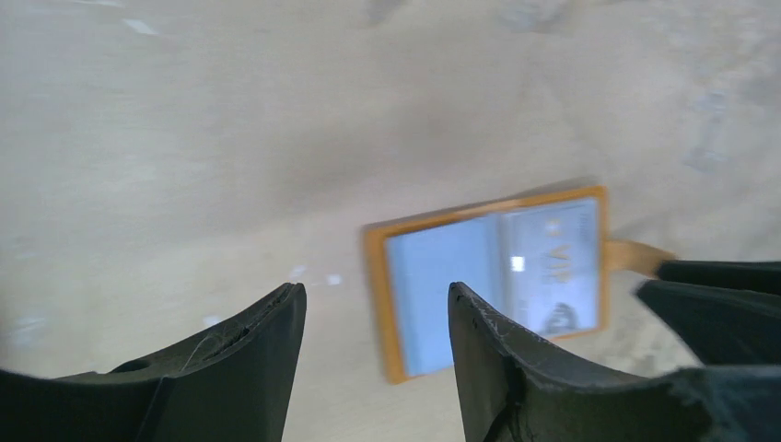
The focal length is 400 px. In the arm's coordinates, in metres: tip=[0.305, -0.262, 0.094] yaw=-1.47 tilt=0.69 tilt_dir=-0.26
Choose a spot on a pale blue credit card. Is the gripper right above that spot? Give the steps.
Pale blue credit card: pixel (552, 239)
Spot straight below the gripper: (340, 241)
Error right in the picture ≈ 0.130 m
Error up in the picture ≈ -0.003 m
Picture right, in the arm's axes = (cos(yaw), sin(yaw)) = (cos(-1.47), sin(-1.47)) = (0.101, -0.995)
Picture up, in the arm's axes = (-sin(yaw), cos(yaw)) = (0.995, 0.101)
Move = error right × picture right + error up × picture up = 0.130 × (0.101, -0.995) + (-0.003) × (0.995, 0.101) = (0.010, -0.130) m
New position = tip + move = (0.305, -0.262) + (0.010, -0.130) = (0.315, -0.392) m
Distance to move = √(0.010² + (-0.130)²) = 0.130 m
Lined up (within 0.02 m)? 0.130 ≥ 0.02, so no
